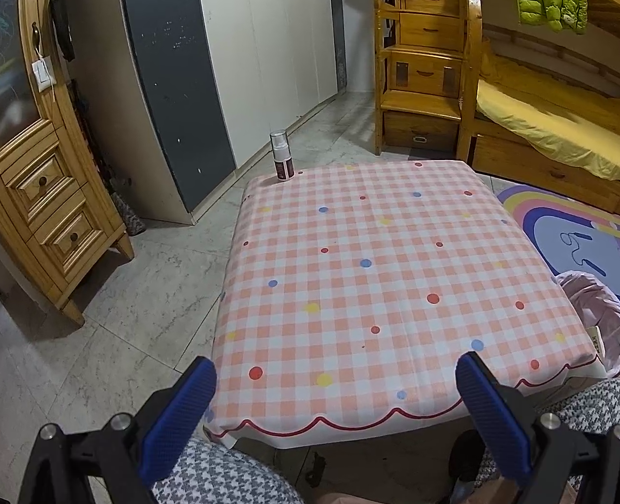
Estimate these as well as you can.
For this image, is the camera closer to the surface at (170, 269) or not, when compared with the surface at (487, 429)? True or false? False
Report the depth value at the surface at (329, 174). 22.1 inches
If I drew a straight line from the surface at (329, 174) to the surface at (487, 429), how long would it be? 21.0 inches
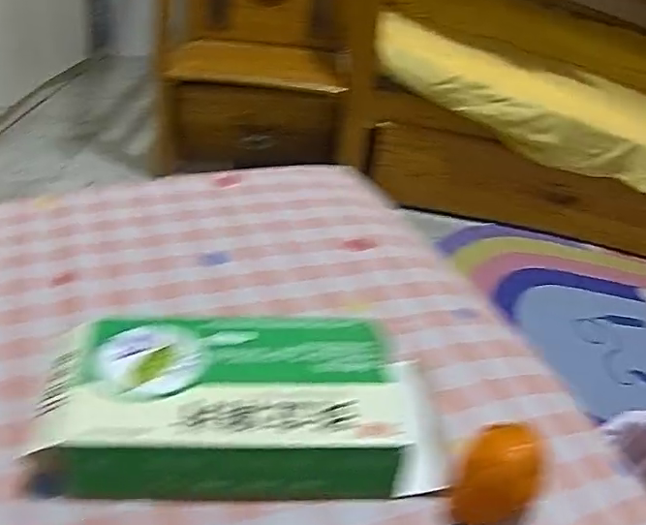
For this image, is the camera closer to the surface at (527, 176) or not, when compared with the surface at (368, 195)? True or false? False
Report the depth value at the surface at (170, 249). 14.7 inches
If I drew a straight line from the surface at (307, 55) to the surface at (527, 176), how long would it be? 25.4 inches
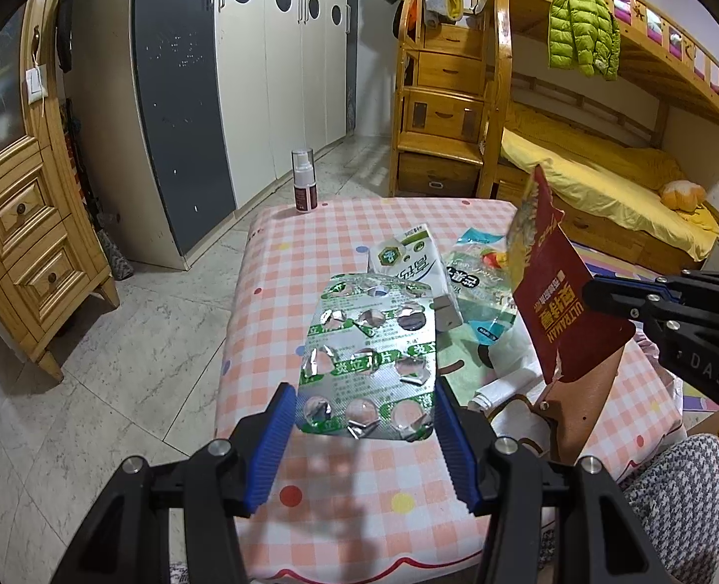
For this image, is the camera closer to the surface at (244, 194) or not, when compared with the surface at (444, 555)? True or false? False
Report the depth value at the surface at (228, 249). 45.2 inches
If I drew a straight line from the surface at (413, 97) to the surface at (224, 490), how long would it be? 69.3 inches
